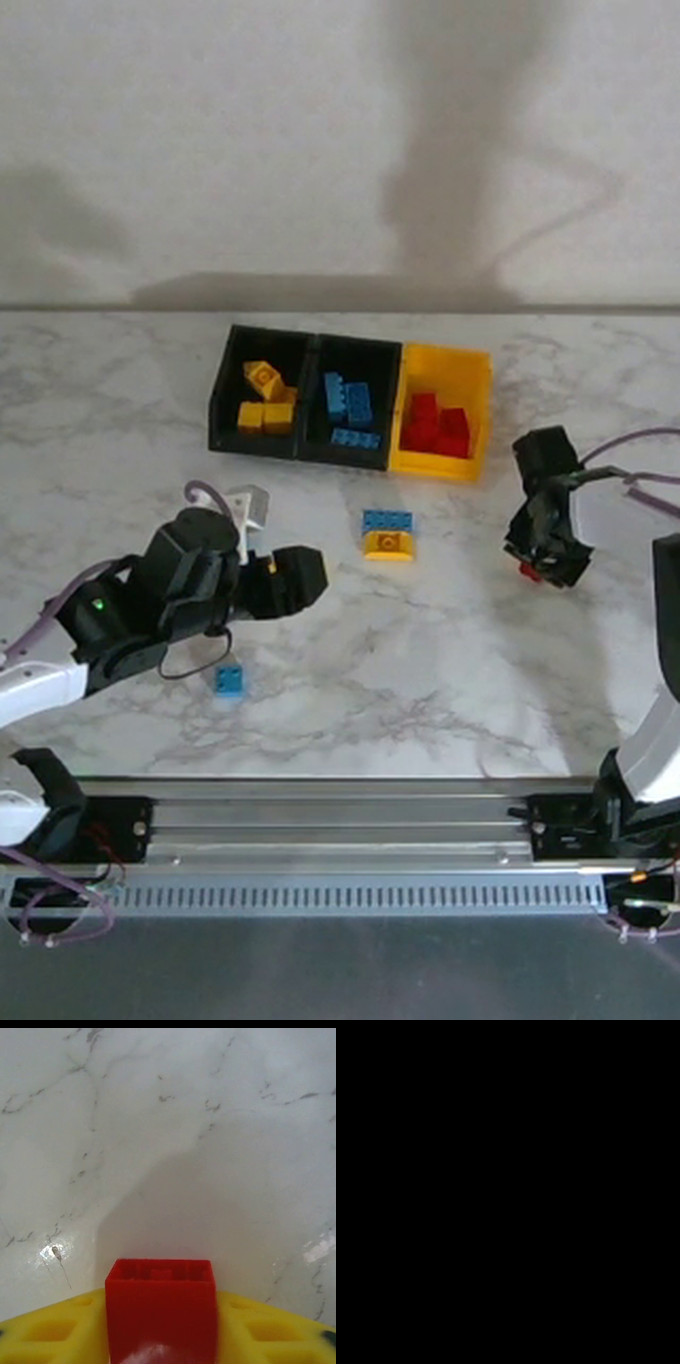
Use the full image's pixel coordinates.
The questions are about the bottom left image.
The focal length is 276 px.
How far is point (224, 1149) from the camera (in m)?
0.083
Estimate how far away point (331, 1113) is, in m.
0.078
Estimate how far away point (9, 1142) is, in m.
0.089
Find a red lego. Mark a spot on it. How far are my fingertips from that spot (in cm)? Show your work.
Where the fingertips would meet: at (162, 1304), depth ~ 9.3 cm
Red lego: at (159, 1298), depth ~ 7.6 cm
Forward = object depth - fingertip depth = 7.6 - 9.3 = -1.7 cm
Right of the fingertips ~ -0.1 cm
Down from the fingertips ~ -0.8 cm
Distance = sqrt(forward**2 + right**2 + down**2) = sqrt((-1.7)**2 + (-0.1)**2 + (-0.8)**2) = 1.9 cm
